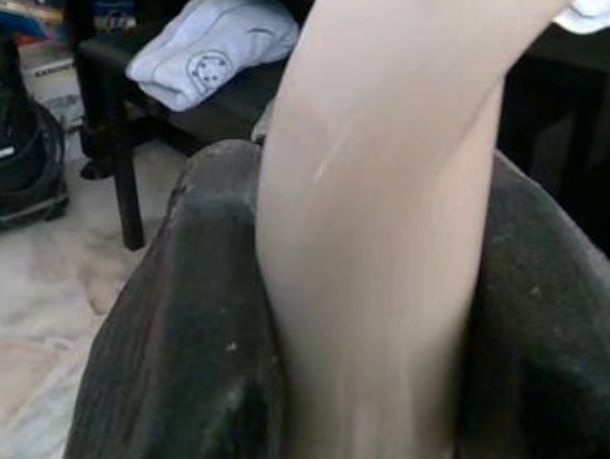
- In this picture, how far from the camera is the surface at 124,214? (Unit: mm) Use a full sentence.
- The surface at 124,214 has a depth from the camera of 1352 millimeters.
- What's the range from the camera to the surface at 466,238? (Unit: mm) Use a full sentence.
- The z-distance from the camera to the surface at 466,238 is 62 millimeters.
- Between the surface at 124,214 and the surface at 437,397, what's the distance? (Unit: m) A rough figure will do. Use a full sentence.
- Taking depth into account, the surface at 124,214 and the surface at 437,397 are 1.33 meters apart.
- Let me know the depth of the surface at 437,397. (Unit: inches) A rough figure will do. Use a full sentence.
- The surface at 437,397 lies at roughly 3 inches from the camera.
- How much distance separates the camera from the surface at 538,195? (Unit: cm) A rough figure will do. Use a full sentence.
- Relative to the camera, the surface at 538,195 sits at a depth of 8 centimeters.
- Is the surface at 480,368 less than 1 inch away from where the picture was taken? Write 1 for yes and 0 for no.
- 0
